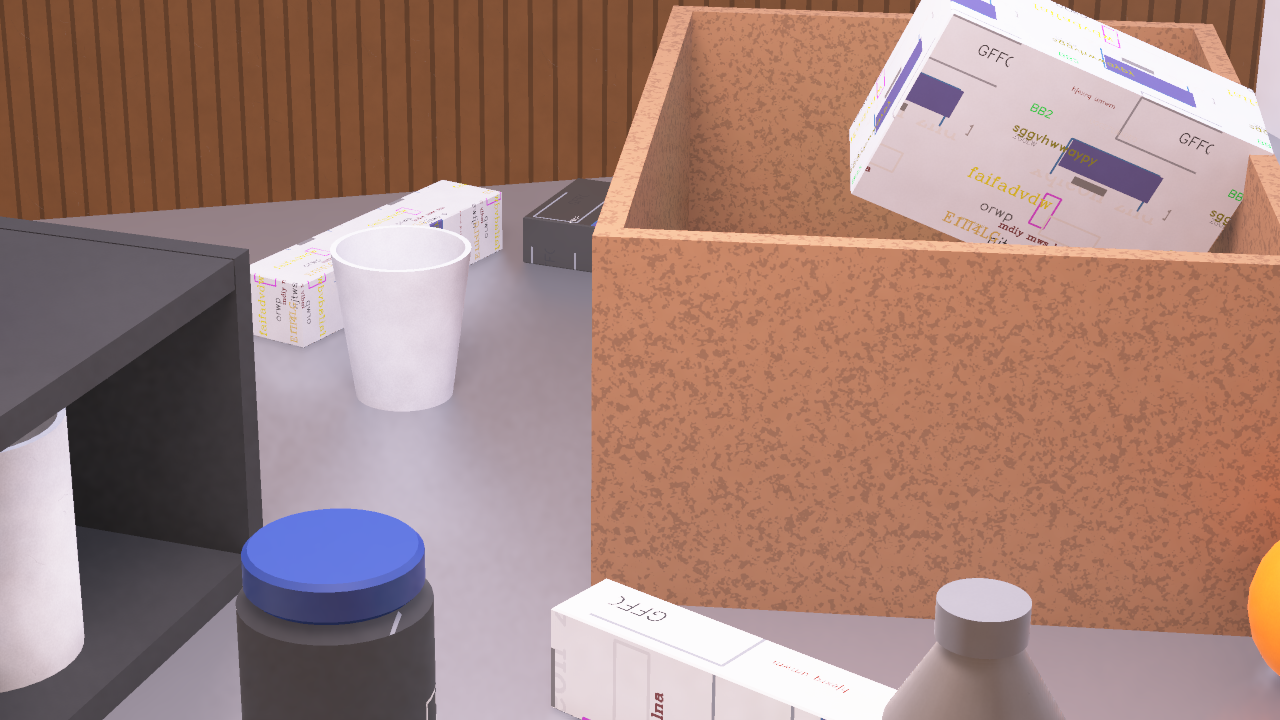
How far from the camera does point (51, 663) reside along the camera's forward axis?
995 mm

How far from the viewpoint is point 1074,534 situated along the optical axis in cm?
105.7

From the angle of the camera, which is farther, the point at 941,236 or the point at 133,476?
the point at 941,236

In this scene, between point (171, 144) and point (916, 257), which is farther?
point (171, 144)

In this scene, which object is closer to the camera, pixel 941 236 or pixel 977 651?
pixel 977 651

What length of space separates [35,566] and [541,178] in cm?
273.1

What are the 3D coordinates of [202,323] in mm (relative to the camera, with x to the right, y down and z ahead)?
(-188, -16, 1064)

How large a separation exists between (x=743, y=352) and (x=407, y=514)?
215mm

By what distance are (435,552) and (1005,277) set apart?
11.68 inches

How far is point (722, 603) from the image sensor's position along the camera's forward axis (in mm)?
1086

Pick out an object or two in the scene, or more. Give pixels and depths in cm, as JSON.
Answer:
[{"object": "box", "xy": [1052, 132], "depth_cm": 114.4}, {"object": "cup", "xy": [402, 312], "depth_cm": 125.6}]

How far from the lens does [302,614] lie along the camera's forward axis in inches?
31.67

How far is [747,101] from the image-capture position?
4.599 ft

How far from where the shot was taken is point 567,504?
3.881 feet

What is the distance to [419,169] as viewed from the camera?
370.7cm

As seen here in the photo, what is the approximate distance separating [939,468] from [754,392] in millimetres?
85

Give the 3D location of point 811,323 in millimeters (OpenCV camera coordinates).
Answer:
(72, -15, 1033)

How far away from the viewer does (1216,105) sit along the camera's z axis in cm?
116.1
